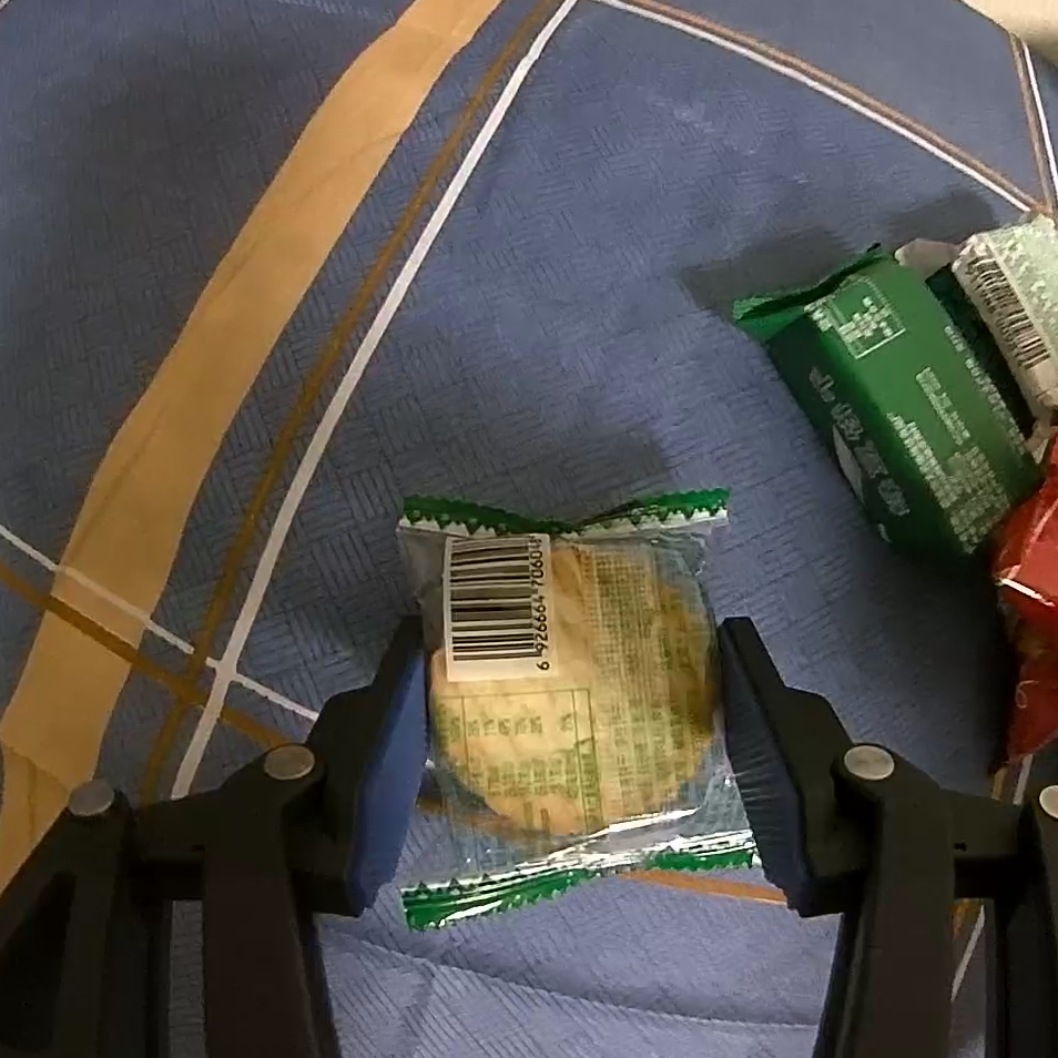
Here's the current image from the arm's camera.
Estimate, in the real 3D scene, the distance from the green box at (x=915, y=421) to the barcode at (x=496, y=581).
[A] 0.041 m
[B] 0.027 m
[C] 0.063 m
[D] 0.096 m
Answer:
D
What's the grasp width for the barcode at (x=496, y=581)?
[A] 0.028 m
[B] 0.016 m
Answer:
B
How far off is the barcode at (x=496, y=581) from whoever took this picture?
[A] 0.106 m
[B] 0.016 m
[C] 0.056 m
[D] 0.030 m
Answer:
A
